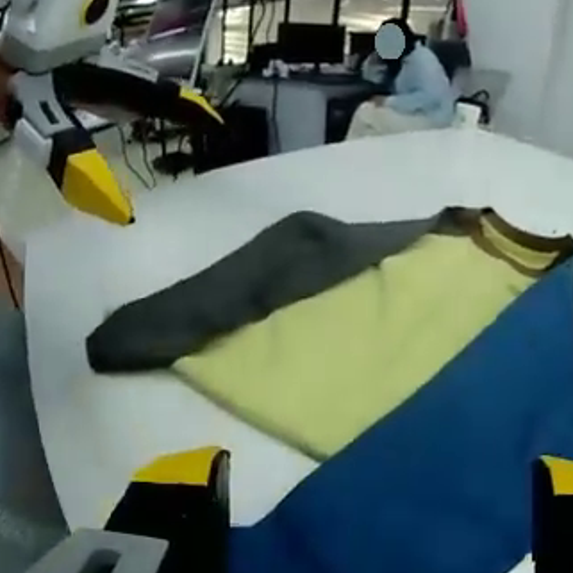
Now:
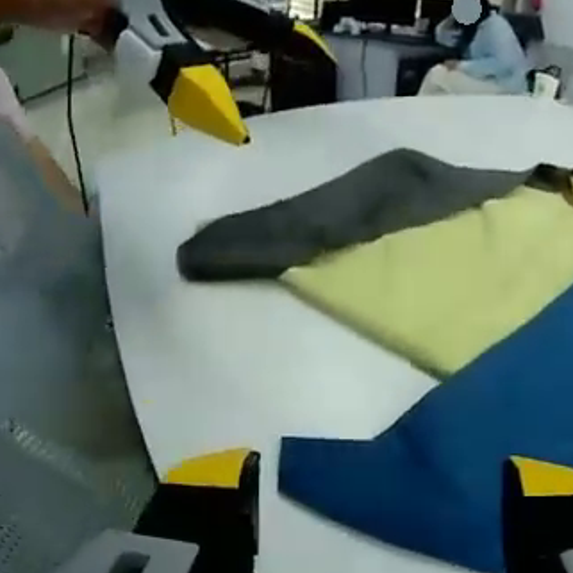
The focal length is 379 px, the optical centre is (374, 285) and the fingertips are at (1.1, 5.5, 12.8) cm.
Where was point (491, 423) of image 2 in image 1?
[374, 503]
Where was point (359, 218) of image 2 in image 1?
[248, 297]
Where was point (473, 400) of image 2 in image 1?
[360, 479]
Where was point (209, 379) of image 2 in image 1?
[115, 467]
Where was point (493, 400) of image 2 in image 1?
[376, 479]
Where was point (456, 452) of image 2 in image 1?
[336, 535]
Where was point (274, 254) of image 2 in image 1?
[165, 344]
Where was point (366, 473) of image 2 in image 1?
[252, 557]
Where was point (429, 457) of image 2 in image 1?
[312, 542]
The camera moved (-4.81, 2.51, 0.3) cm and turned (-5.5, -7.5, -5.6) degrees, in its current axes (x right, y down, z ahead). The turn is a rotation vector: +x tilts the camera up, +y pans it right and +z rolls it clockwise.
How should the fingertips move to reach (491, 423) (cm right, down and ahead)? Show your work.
Same point in image 1: (374, 503)
Lens distortion: too large to triangulate
Depth by eye ≈ 17.6 cm
Right of the camera ≈ 5.9 cm
Down from the camera ≈ 7.0 cm
From the fingertips = (right, down, depth) − fingertips = (5.9, 7.0, 17.6) − (1.1, 5.5, 12.8) = (4.8, 1.5, 4.8) cm
Between the fingers? no
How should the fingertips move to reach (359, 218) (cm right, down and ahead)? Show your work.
Same point in image 1: (248, 297)
Lens distortion: too large to triangulate
Depth by eye ≈ 30.1 cm
Right of the camera = (x − centre x) × depth / focal length = (359 − 374) × 30.1 / 379 = -1.2 cm
Down from the camera = (y − centre y) × depth / focal length = (218 − 285) × 30.1 / 379 = -5.3 cm
From the fingertips = (right, down, depth) − fingertips = (-1.2, -5.3, 30.1) − (1.1, 5.5, 12.8) = (-2.3, -10.8, 17.3) cm
Between the fingers? no
